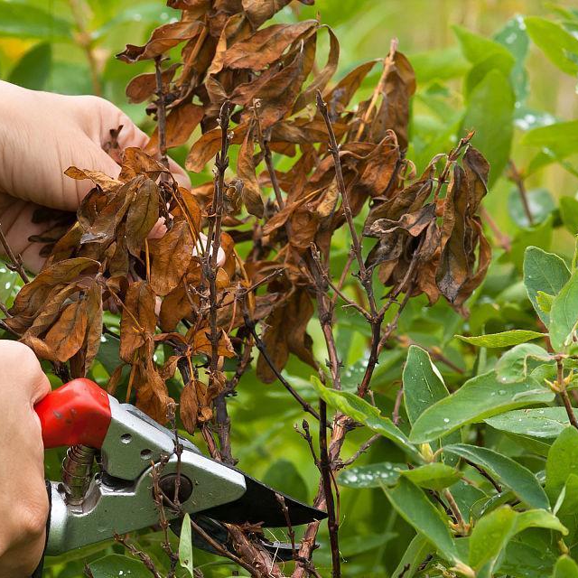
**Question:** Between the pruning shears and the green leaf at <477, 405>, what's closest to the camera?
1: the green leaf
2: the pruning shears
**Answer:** 1

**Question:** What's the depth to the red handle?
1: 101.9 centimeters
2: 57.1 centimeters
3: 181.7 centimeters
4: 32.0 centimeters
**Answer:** 2

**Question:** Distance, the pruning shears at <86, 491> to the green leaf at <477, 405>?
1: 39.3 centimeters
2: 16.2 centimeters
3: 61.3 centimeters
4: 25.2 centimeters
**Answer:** 2

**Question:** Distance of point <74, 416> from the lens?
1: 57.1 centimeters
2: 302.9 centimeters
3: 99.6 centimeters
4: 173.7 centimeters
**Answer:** 1

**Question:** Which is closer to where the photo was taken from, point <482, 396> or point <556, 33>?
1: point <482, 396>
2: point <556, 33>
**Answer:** 1

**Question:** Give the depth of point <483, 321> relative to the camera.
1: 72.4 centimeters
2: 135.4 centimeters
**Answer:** 1

